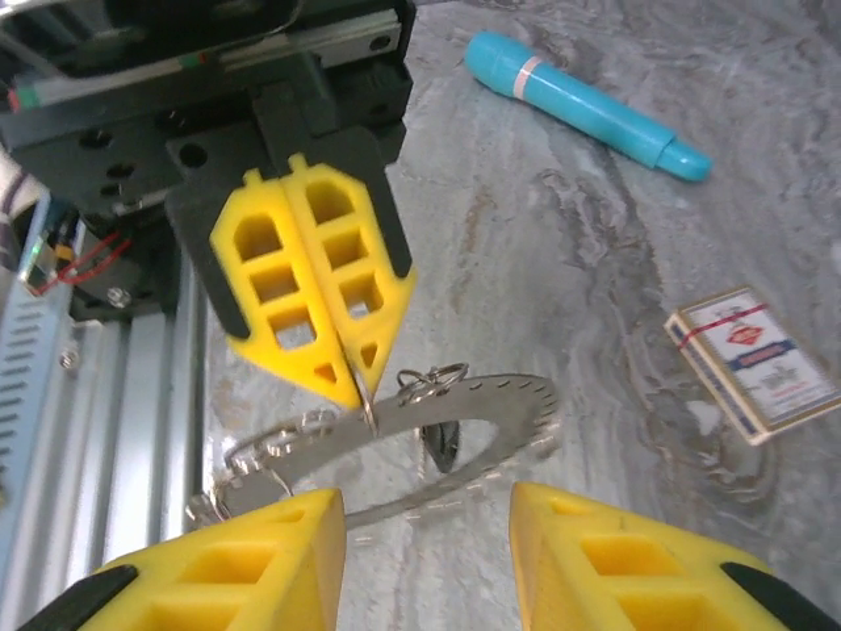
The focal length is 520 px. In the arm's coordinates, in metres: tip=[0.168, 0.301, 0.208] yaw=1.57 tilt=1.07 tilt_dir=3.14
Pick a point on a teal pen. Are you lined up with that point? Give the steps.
Teal pen: pixel (497, 59)
Going straight down, the gripper lands at: (432, 619)
Error right in the picture ≈ 0.070 m
Error up in the picture ≈ 0.421 m
Picture right, in the arm's axes = (cos(yaw), sin(yaw)) = (cos(1.57), sin(1.57)) = (0.001, 1.000)
Picture up, in the arm's axes = (-sin(yaw), cos(yaw)) = (-1.000, 0.001)
Move = error right × picture right + error up × picture up = 0.070 × (0.001, 1.000) + 0.421 × (-1.000, 0.001) = (-0.421, 0.070) m
Goal = tip + move = (0.168, 0.301) + (-0.421, 0.070) = (-0.253, 0.371) m
Distance to move = √((-0.421)² + 0.070²) = 0.427 m
Lined up (within 0.02 m)? 0.427 ≥ 0.02, so no
